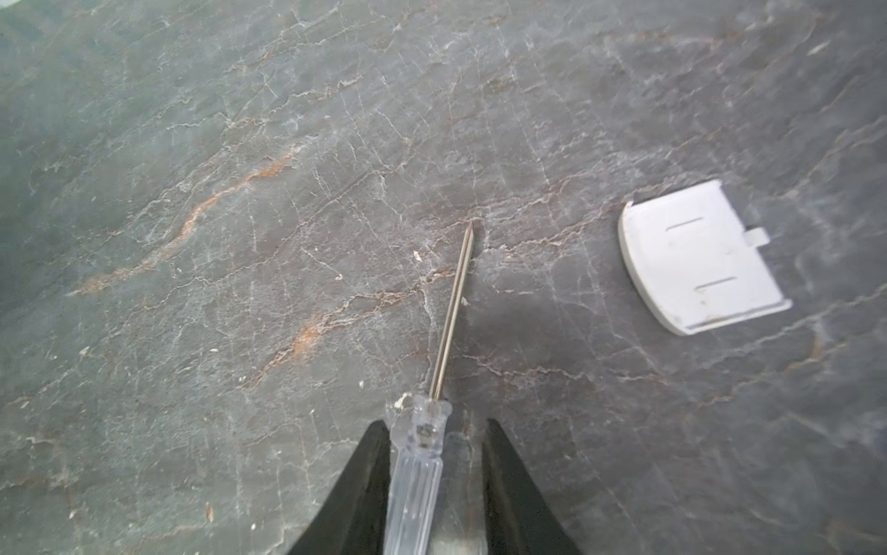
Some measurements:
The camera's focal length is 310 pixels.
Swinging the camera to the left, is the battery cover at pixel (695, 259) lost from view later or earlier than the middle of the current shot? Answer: Earlier.
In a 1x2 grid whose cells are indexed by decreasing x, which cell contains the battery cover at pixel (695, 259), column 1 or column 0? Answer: Column 0.
